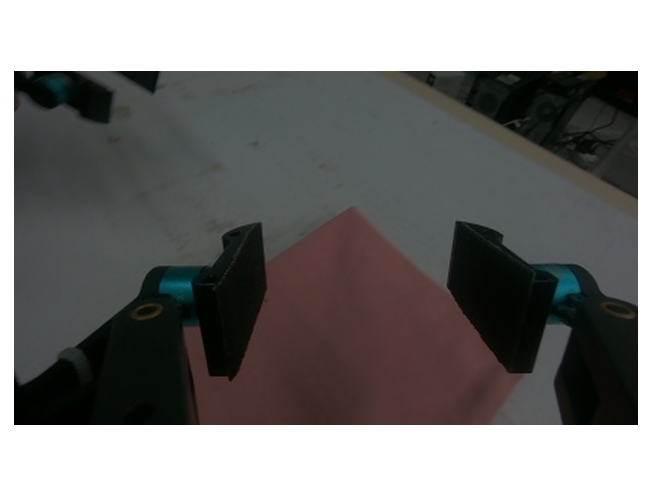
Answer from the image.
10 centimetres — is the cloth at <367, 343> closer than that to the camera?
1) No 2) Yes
1)
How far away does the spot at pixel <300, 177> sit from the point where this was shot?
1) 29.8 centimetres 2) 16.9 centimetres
1)
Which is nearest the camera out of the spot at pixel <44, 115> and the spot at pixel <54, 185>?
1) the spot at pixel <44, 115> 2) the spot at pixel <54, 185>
2)
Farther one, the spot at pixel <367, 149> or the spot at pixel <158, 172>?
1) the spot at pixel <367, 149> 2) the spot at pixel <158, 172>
1)
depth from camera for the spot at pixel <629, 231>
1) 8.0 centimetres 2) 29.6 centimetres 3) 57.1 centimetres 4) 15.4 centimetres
2)
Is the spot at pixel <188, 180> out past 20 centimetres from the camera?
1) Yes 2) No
1)
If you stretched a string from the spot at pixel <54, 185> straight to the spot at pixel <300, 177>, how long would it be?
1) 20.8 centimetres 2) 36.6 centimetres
1)
